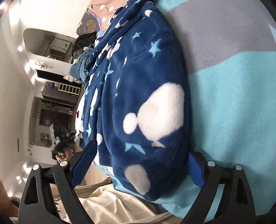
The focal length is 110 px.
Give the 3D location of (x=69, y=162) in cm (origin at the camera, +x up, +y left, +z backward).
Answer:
(-4.5, 6.1, -7.6)

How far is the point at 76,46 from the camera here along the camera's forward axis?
3.655 ft

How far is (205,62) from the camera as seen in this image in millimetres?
98

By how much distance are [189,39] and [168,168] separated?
160 millimetres

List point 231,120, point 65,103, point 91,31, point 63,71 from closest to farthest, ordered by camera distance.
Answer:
point 231,120
point 91,31
point 63,71
point 65,103

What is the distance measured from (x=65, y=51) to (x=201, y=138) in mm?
3986

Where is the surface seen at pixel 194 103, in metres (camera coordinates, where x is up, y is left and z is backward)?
(0.010, -0.061, -0.108)

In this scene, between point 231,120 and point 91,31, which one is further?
point 91,31

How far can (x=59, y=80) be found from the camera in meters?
2.91

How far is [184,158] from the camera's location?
97mm

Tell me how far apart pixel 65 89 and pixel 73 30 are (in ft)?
8.74

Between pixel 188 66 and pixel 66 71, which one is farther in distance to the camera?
pixel 66 71

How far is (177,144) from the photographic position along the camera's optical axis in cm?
9.2

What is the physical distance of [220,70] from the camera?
83mm

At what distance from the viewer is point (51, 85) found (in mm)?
2981

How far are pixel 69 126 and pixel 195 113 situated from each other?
4.82 meters

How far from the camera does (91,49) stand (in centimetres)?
93.5
